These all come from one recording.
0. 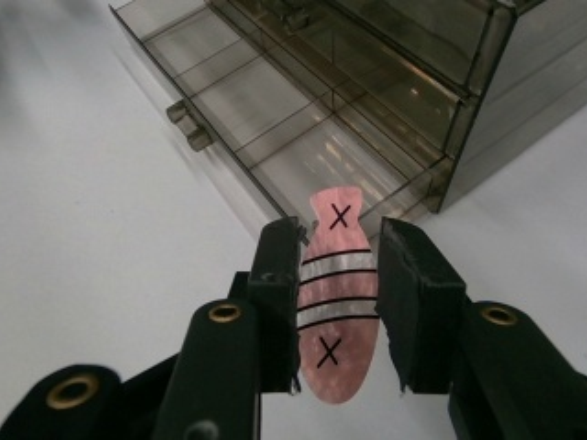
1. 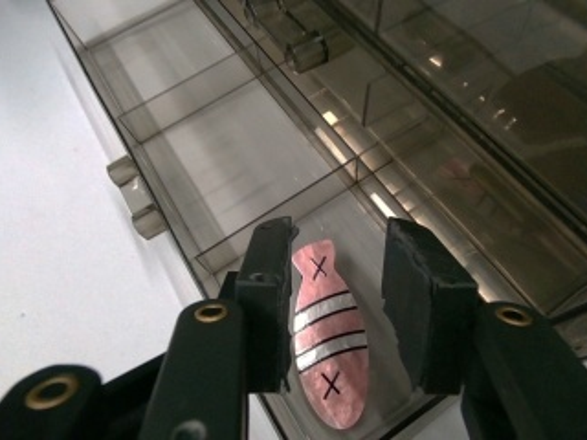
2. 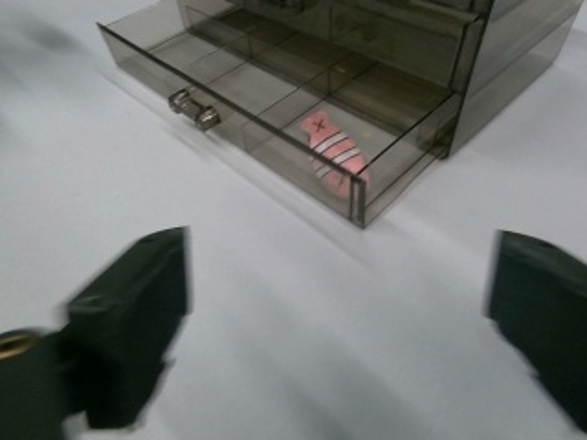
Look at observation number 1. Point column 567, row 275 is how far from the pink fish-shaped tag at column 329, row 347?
Close to 55 millimeters.
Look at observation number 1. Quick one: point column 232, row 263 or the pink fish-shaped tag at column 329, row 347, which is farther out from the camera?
Point column 232, row 263, by depth.
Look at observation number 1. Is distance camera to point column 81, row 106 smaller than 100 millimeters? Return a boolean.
false
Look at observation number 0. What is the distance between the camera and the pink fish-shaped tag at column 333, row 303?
95 millimeters from the camera.
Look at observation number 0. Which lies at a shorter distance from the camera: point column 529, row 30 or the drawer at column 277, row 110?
Going with point column 529, row 30.
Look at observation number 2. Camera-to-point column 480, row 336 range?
Point column 480, row 336 sits about 141 millimeters away.
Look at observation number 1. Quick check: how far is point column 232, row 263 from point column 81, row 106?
That's roughly 113 millimeters.
